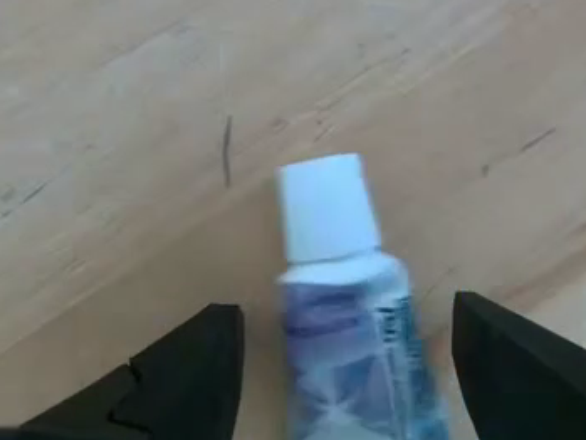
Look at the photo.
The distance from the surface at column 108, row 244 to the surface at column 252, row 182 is 1 inch.
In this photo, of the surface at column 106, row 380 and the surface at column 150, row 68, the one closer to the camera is the surface at column 106, row 380.
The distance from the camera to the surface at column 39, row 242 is 4 inches.
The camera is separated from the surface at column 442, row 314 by 4 inches.
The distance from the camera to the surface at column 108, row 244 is 4 inches.
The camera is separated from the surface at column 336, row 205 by 4 inches.
